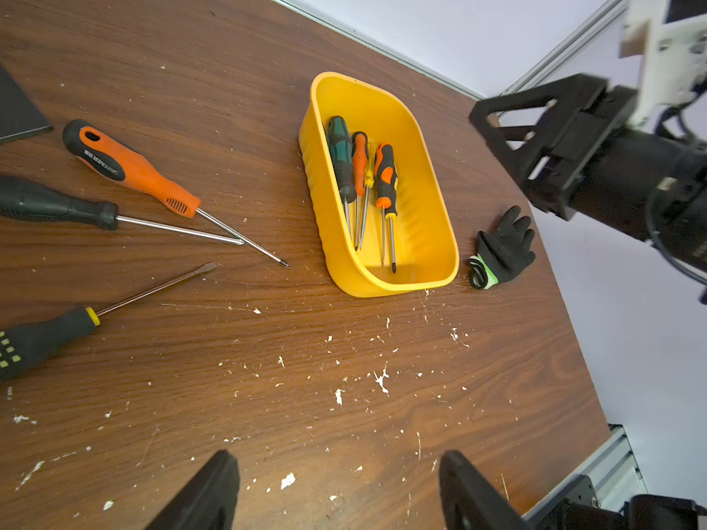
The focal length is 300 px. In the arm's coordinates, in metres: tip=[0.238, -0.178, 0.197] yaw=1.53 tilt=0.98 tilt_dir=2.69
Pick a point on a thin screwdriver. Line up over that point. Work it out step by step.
Thin screwdriver: pixel (14, 197)
Going straight down, the gripper lands at: (219, 435)
Gap right in the picture ≈ -0.156 m
Gap up in the picture ≈ 0.140 m
Picture right, in the arm's axes = (cos(yaw), sin(yaw)) = (cos(1.53), sin(1.53)) = (0.041, 0.999)
Picture up, in the arm's axes = (-sin(yaw), cos(yaw)) = (-0.999, 0.041)
Move = gap right × picture right + gap up × picture up = -0.156 × (0.041, 0.999) + 0.140 × (-0.999, 0.041) = (-0.146, -0.150) m
Target = tip + move = (0.238, -0.178) + (-0.146, -0.150) = (0.092, -0.328) m
Length of the move = √((-0.146)² + (-0.150)²) = 0.209 m
Lined up to begin with (within 0.02 m)? 0.209 ≥ 0.02, so no
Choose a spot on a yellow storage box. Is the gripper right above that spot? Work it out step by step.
Yellow storage box: pixel (371, 109)
Going straight down, the gripper lands at: (219, 435)
Gap right in the picture ≈ 0.130 m
Gap up in the picture ≈ 0.364 m
Picture right, in the arm's axes = (cos(yaw), sin(yaw)) = (cos(1.53), sin(1.53)) = (0.041, 0.999)
Picture up, in the arm's axes = (-sin(yaw), cos(yaw)) = (-0.999, 0.041)
Move = gap right × picture right + gap up × picture up = 0.130 × (0.041, 0.999) + 0.364 × (-0.999, 0.041) = (-0.358, 0.145) m
Target = tip + move = (0.238, -0.178) + (-0.358, 0.145) = (-0.120, -0.033) m
Length of the move = √((-0.358)² + 0.145²) = 0.386 m
Lined up (within 0.02 m)? 0.386 ≥ 0.02, so no
